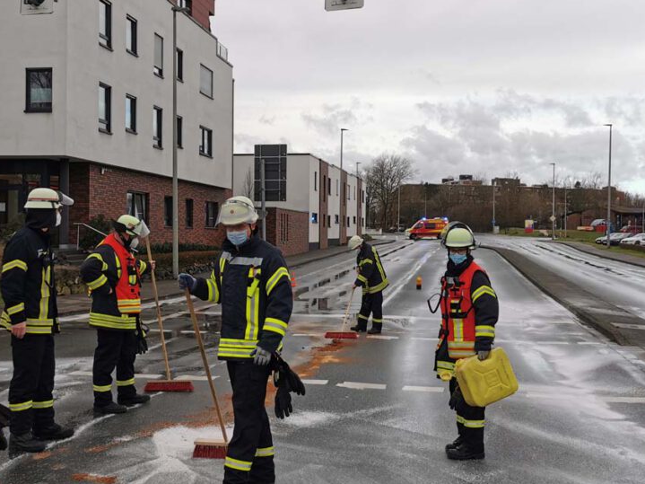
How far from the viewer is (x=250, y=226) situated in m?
4.64

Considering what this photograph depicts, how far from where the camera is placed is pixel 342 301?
56.1 feet

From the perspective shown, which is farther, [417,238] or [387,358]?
[417,238]

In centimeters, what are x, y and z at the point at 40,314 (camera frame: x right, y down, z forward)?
(-237, 61, 552)

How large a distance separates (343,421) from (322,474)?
1.40 m

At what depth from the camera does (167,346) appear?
1034cm

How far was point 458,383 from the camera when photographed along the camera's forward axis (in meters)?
5.17

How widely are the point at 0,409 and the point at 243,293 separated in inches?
65.8

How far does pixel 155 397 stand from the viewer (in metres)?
6.98

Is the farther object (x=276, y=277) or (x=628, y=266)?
(x=628, y=266)

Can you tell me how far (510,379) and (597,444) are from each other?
1.21m

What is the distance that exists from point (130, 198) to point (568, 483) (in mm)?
22596

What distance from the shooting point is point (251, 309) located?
4528mm

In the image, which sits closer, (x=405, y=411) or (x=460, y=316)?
(x=460, y=316)

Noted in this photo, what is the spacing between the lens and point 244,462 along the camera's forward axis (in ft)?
14.3

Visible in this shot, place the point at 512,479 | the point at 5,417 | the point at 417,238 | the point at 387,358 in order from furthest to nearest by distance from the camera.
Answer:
the point at 417,238 > the point at 387,358 > the point at 512,479 > the point at 5,417

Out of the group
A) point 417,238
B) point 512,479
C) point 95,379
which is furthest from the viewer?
point 417,238

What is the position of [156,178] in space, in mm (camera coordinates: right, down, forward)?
(-6898, -2646, 27218)

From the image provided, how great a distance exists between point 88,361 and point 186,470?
4.65 metres

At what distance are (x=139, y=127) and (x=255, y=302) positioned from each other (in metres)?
22.4

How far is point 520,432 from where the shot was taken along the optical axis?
19.7 ft

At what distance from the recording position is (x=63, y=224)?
21.2 m

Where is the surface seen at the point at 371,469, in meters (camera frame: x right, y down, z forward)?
(0.36, 1.68, 4.95)
